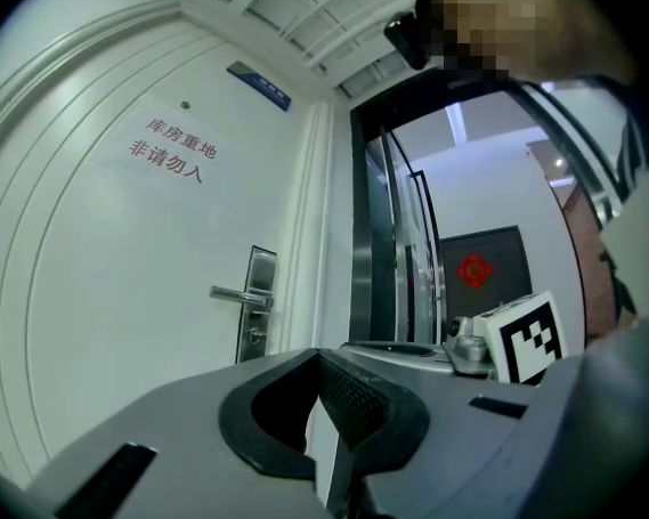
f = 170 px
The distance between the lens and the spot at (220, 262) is 0.33 meters.
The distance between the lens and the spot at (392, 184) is 0.71 meters.
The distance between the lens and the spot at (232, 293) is 0.29 meters.
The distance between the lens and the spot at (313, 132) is 0.64 meters.
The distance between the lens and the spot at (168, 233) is 0.26 meters.
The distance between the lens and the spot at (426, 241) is 1.19 meters.
